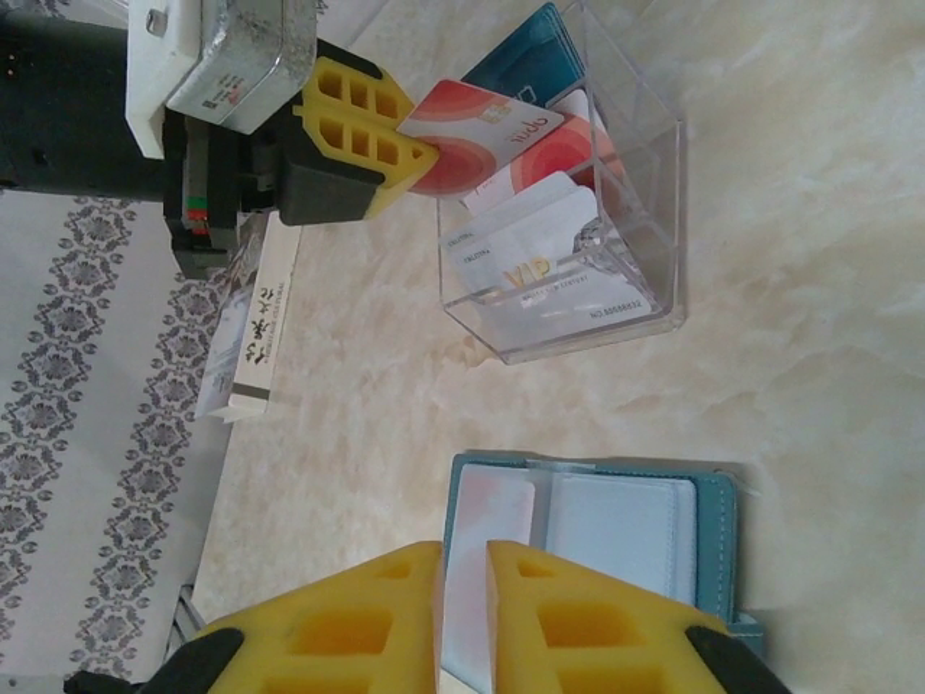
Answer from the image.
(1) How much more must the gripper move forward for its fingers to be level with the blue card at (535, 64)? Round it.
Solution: Roughly 19 centimetres.
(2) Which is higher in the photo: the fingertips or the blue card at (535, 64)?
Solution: In the photo, the blue card at (535, 64) appears higher than the fingertips.
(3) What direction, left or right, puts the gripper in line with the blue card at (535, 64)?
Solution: From what I can see, right.
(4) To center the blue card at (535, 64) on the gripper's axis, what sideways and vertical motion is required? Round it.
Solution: Shift 3 centimetres to the right and 8 centimetres up.
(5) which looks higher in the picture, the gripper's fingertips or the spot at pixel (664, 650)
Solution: In the picture, the gripper's fingertips appear higher than the spot at pixel (664, 650).
